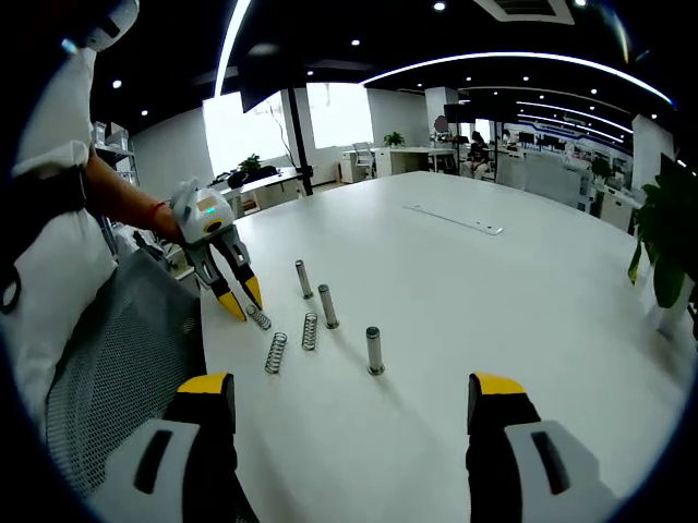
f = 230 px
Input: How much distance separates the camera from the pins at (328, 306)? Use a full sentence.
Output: The pins at (328, 306) sit 0.26 m from the camera.
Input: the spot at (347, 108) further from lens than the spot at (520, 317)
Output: yes
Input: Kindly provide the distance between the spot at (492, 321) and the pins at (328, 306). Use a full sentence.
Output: The actual distance between the spot at (492, 321) and the pins at (328, 306) is close to 0.20 m.
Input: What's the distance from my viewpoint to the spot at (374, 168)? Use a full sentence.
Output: The estimated depth of the spot at (374, 168) from the camera is 4.22 m.
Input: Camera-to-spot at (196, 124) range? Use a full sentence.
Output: The camera is separated from the spot at (196, 124) by 2.98 m.
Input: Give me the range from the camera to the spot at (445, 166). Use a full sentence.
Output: The spot at (445, 166) appears at a camera distance of 3.76 m.
